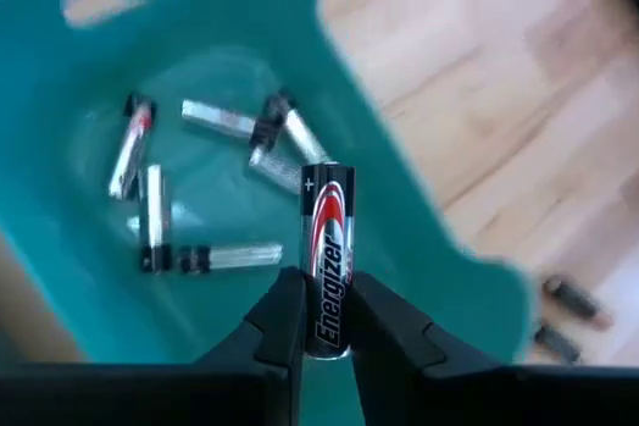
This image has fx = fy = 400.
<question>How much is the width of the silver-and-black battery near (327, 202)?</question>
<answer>1.2 cm</answer>
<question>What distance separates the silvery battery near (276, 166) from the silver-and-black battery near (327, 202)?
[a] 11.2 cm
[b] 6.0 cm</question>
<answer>a</answer>
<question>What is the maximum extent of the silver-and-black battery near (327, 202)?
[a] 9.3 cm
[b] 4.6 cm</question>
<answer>b</answer>
